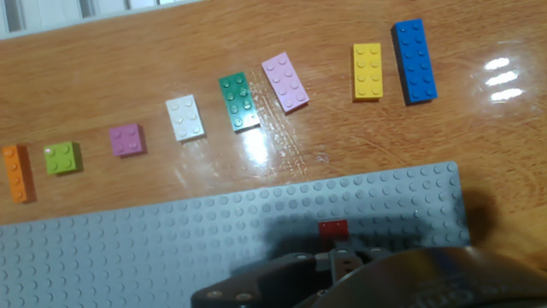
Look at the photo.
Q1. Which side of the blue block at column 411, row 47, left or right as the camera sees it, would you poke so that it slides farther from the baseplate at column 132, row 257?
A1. left

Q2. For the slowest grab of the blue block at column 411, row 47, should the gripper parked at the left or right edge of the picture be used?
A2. left

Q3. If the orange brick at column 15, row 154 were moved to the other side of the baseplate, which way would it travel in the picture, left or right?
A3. right

